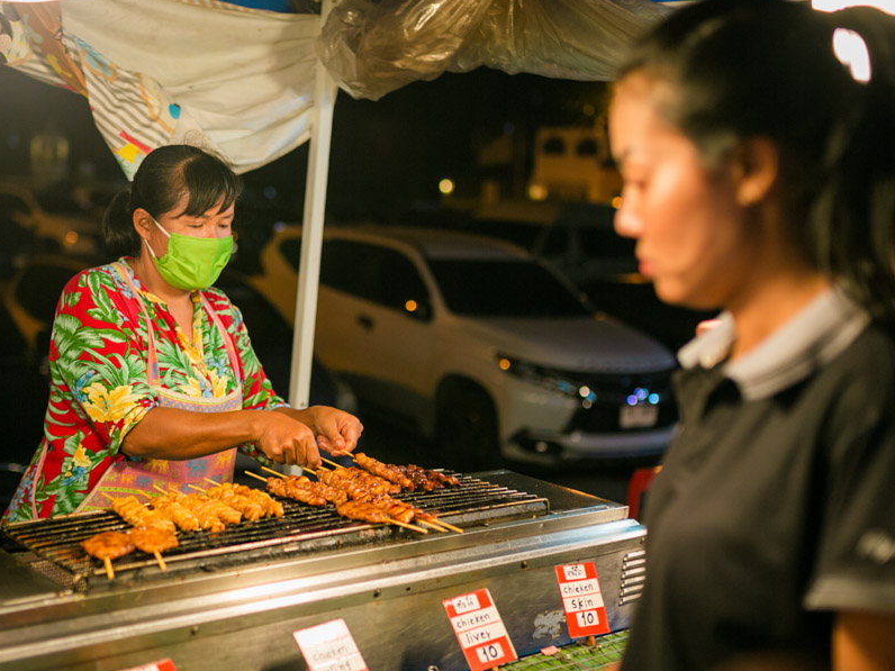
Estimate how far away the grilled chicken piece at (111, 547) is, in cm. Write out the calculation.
Endpoints: (86, 552), (130, 538)
Real size ≈ 12.3 cm
Size in pixels = √((130 − 86)² + (552 − 538)²) = 46 px
Focal length ≈ 950 px
Distance from the camera = focal length × real size / size in pixels = 950 × 12.3 / 46 = 254.0 cm
